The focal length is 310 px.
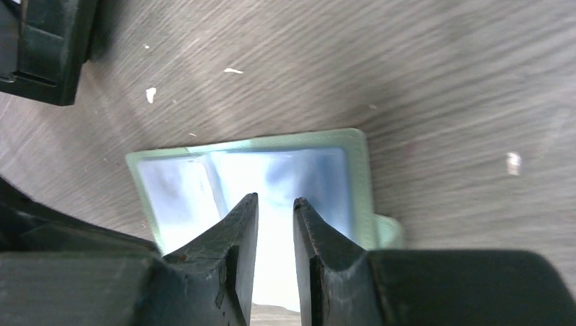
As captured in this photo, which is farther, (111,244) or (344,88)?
(111,244)

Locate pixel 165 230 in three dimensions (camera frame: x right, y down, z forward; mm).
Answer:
(-87, 48, 214)

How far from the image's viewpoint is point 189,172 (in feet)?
0.597

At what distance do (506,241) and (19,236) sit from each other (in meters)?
0.232

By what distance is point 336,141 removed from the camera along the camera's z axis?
138mm

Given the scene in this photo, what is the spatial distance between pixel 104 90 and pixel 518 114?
22.8 centimetres

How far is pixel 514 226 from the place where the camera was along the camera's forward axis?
116mm

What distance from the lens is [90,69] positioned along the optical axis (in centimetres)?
20.4

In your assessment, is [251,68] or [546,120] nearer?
[546,120]

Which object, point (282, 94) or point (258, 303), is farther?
point (258, 303)

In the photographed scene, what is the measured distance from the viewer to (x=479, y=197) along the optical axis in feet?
0.389

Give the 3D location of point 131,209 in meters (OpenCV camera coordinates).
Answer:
(-0.123, 0.037, 0.237)

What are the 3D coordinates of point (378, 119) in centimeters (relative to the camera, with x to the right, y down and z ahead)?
(3.7, -1.8, 12.7)

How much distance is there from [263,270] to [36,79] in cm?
16.9

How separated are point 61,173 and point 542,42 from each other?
0.338 meters

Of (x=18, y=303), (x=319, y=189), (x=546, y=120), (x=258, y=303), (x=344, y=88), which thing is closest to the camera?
(x=18, y=303)

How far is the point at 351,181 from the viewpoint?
14.1 cm

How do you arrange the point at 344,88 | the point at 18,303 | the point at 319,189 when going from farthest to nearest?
the point at 319,189, the point at 344,88, the point at 18,303

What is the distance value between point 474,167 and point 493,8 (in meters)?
0.054

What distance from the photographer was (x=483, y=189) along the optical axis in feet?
0.384

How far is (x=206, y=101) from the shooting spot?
0.166 meters

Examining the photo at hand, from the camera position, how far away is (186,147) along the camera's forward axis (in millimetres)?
185

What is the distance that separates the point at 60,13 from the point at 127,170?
107 millimetres
